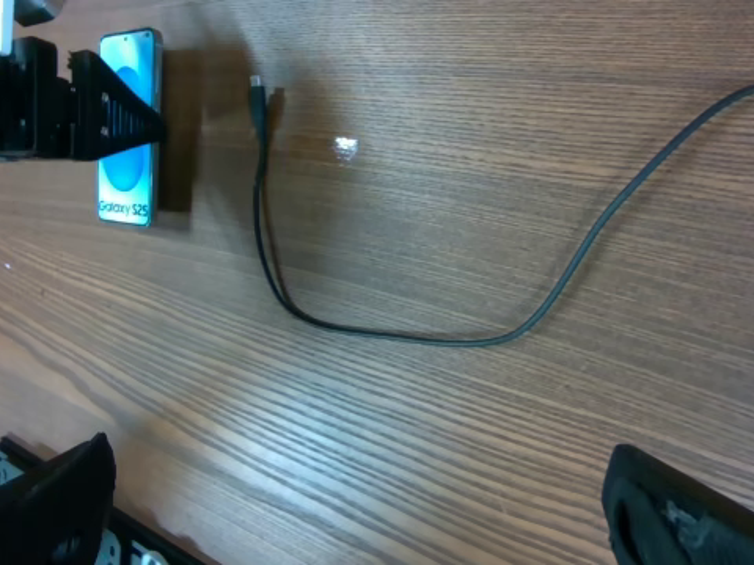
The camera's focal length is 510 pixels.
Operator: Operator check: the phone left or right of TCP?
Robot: Left
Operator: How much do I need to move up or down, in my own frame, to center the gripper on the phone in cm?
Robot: Up by 7.3 centimetres
